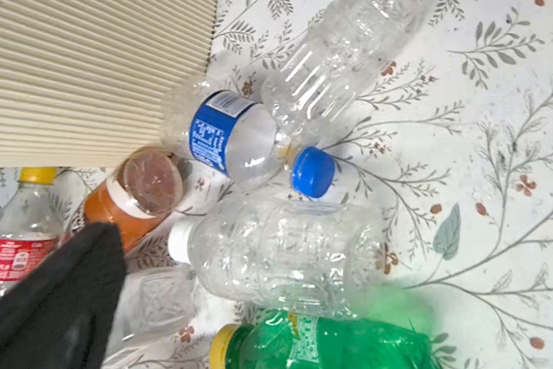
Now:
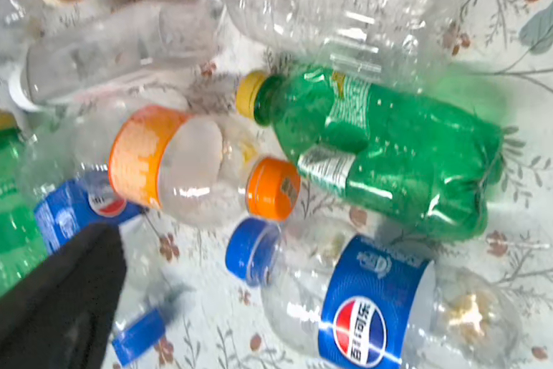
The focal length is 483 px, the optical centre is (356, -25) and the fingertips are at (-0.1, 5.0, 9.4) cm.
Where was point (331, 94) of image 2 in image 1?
[289, 335]
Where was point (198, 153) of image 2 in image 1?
out of view
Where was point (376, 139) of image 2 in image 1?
out of view
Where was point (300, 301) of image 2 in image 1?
out of view
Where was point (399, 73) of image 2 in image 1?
[333, 303]
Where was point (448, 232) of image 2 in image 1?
out of view
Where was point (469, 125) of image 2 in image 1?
[407, 339]
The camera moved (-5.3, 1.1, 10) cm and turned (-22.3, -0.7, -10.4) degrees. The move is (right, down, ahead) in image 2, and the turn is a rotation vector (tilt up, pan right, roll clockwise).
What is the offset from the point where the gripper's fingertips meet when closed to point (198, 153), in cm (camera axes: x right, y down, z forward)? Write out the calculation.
Same point in image 1: out of view, so can't triangulate
Depth by eye ≈ 29.4 cm
Right of the camera ≈ -9.6 cm
Down from the camera ≈ 10.1 cm
From the fingertips = (right, down, depth) − fingertips = (-9.6, 10.1, 29.4) − (-0.1, 5.0, 9.4) = (-9.5, 5.1, 20.0) cm
If I closed now, would that point be between the fingertips? no
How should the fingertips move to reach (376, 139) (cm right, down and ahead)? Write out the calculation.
Same point in image 1: out of view, so can't triangulate
Depth by eye ≈ 25.6 cm
Right of the camera ≈ 1.1 cm
Down from the camera ≈ 8.1 cm
From the fingertips = (right, down, depth) − fingertips = (1.1, 8.1, 25.6) − (-0.1, 5.0, 9.4) = (1.2, 3.1, 16.2) cm
If I closed now, would that point be between the fingertips? no
